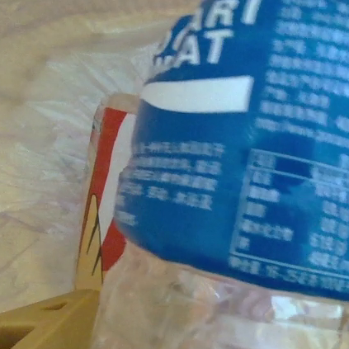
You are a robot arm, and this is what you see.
### Gripper-frame vertical error to the pink liner at (10, 110)? Report lengths in inches. Leave out the unit. Use signs: + is up.
1.5

### Determine if the end effector, advanced 7 inches along its pointing direction, would still be short of the pink liner at (10, 110).
No.

### Relative to my fingertips, how far to the side is the pink liner at (10, 110)? Report lengths in inches. Leave out the unit. Count right as positive.
-3.9

